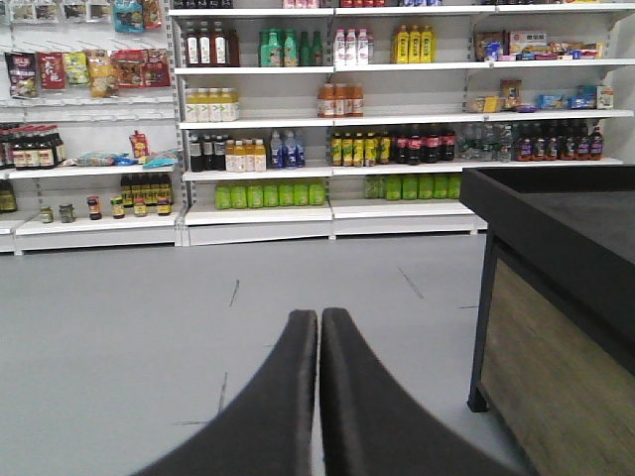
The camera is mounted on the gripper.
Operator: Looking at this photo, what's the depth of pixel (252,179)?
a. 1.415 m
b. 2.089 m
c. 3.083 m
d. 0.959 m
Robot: c
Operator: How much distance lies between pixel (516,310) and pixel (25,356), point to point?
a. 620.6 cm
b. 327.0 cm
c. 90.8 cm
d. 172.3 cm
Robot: d
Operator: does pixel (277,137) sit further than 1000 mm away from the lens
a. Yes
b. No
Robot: a
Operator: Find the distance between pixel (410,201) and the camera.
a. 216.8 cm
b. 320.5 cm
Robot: b
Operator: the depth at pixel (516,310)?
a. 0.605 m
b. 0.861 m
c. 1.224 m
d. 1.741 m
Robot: c
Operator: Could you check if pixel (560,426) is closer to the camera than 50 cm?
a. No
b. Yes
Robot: a
